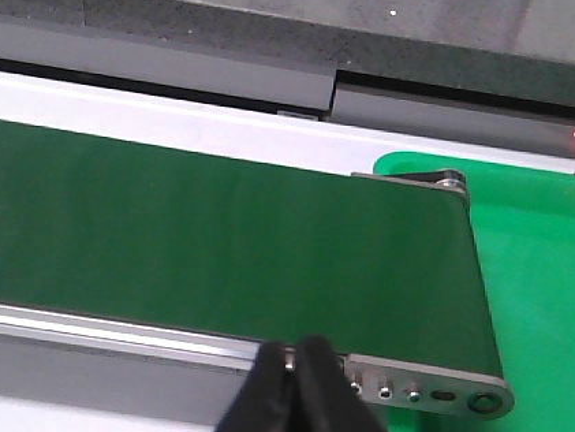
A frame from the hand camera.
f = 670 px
**Estimate how far from the lens the point at (71, 230) is. Use millimetres.**
361

**distance the point at (15, 289) and the point at (138, 226)
Use millimetres.**
73

**Depth check: which is nearer the camera, the point at (15, 289) or the point at (316, 43)?**
point at (15, 289)

**Distance of the point at (66, 63) from the lens in millimetres?**
613

**I'd like the distance from the camera to the point at (138, 226). Use millimetres.**
371

**Is the point at (272, 428) less than 100 mm from the camera?**
yes

**What is the depth value of the point at (264, 405) in millimetres?**
90

